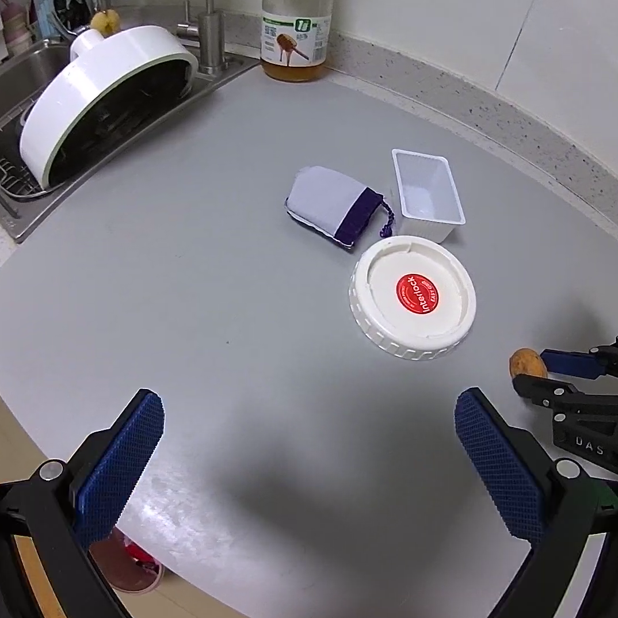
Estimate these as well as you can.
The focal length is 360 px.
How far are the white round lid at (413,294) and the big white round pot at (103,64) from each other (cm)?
around 32.3 centimetres
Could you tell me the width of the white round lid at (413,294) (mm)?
around 92 millimetres
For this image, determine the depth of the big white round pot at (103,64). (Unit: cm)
around 21.8 centimetres
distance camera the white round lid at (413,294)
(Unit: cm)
around 24.6 centimetres
